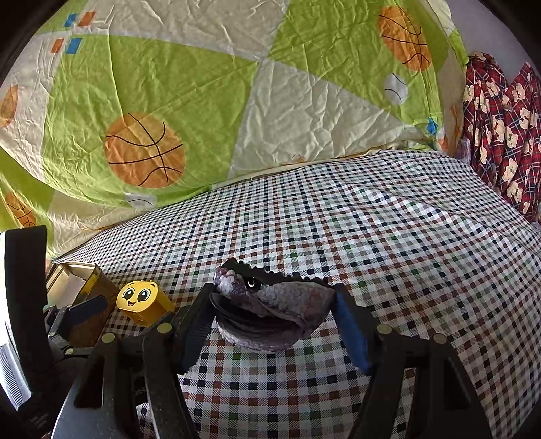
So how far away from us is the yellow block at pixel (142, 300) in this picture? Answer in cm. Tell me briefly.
From the lens, the yellow block at pixel (142, 300) is about 15.8cm away.
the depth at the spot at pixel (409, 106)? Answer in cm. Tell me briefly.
Seen from the camera, the spot at pixel (409, 106) lies at a depth of 29.2cm.
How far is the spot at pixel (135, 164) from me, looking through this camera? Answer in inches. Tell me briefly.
The spot at pixel (135, 164) appears at a camera distance of 11.6in.
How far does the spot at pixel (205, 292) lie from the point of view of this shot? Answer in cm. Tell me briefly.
The depth of the spot at pixel (205, 292) is 10.3cm.
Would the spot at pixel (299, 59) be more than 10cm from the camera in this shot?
yes
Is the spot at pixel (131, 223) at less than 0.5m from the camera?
yes
